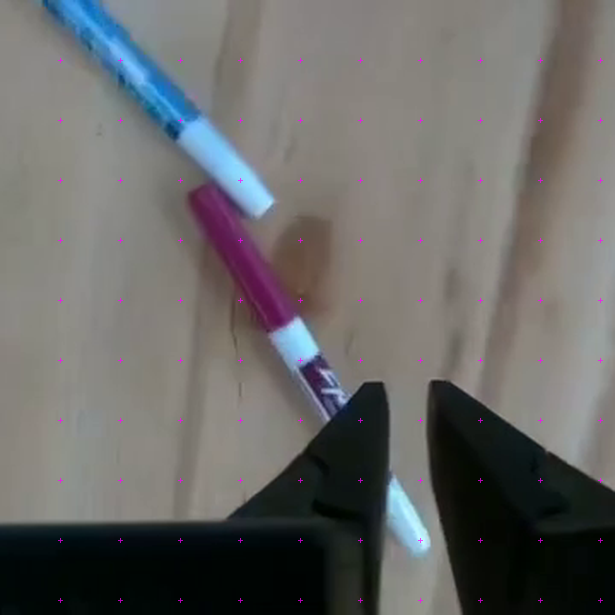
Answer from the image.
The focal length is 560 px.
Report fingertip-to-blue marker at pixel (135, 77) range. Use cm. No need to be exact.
12 centimeters
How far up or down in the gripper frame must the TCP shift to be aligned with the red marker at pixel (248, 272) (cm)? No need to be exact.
Up: 1 centimeter
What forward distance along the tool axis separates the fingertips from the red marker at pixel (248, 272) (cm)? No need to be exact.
6 centimeters
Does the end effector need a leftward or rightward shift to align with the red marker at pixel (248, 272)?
Left
